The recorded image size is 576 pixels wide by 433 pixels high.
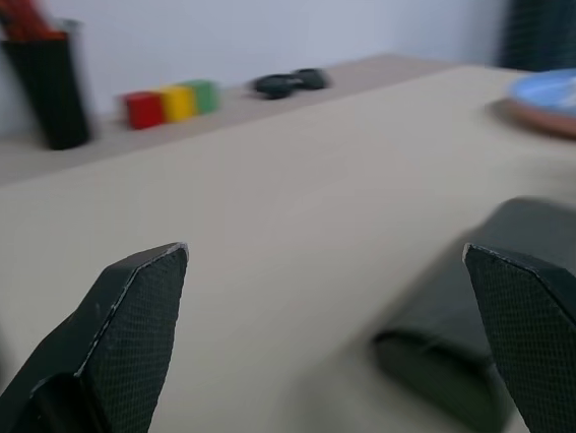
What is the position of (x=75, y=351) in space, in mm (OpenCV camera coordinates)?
(-31, 20, 59)

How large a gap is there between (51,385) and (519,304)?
83 mm

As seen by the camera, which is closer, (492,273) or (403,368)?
(492,273)

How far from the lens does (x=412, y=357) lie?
0.533 ft

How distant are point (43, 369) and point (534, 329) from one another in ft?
0.270

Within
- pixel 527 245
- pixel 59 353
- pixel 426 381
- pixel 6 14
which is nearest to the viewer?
pixel 59 353

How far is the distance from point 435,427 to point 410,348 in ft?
0.110

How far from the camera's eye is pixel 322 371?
0.610 feet

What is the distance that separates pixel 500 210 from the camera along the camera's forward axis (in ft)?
0.825

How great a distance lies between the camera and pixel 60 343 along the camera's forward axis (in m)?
0.061

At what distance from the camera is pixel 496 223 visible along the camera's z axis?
0.238 meters

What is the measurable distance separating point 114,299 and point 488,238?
0.213 m

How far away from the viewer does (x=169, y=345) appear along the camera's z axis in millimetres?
88

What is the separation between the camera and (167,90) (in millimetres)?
544

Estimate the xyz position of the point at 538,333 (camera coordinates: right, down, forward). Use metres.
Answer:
(0.046, 0.021, 0.073)

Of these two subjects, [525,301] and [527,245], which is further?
[527,245]

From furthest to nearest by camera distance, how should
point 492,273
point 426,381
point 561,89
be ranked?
point 561,89 → point 426,381 → point 492,273

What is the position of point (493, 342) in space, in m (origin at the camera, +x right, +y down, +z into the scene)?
(0.046, 0.028, 0.090)

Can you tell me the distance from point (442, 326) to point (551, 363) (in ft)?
0.311

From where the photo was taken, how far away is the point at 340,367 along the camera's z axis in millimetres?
188

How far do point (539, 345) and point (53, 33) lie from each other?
0.511m

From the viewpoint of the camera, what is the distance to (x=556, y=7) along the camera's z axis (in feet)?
2.902

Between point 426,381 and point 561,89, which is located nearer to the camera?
point 426,381
